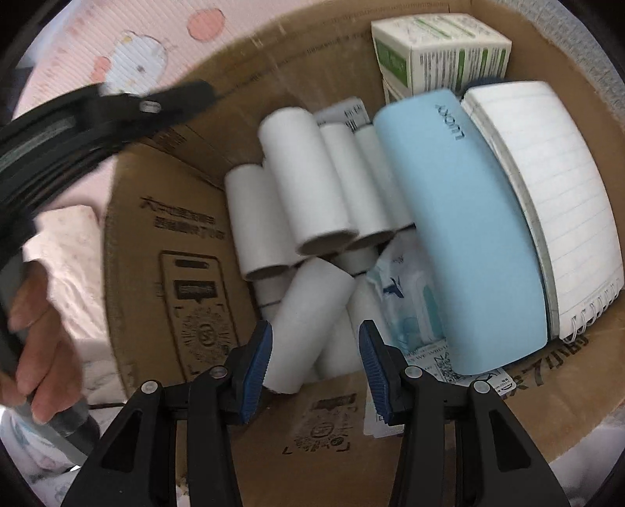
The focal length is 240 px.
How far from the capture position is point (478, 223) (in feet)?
0.298

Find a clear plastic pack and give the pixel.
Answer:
(402, 300)

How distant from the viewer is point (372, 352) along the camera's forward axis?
92 mm

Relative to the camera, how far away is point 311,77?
14.0 centimetres

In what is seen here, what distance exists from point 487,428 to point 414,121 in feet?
0.454

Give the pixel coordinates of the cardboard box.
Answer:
[164, 242]

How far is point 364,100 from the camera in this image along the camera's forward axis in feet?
0.554

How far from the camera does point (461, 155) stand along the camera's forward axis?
0.307 ft

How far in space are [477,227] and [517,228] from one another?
0.072ft

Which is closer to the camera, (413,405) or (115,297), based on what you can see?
(413,405)

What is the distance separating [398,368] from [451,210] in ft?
0.240

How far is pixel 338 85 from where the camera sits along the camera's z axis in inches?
5.97

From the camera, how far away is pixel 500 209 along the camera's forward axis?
0.278ft

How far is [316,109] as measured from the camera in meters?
0.174

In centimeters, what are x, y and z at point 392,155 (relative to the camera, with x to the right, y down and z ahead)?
(4.2, -5.6, 11.5)

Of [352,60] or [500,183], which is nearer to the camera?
[500,183]

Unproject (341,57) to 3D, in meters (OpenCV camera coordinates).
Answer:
(0.020, -0.145, 0.126)

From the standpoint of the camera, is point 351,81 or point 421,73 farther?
point 351,81

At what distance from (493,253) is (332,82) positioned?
162 millimetres
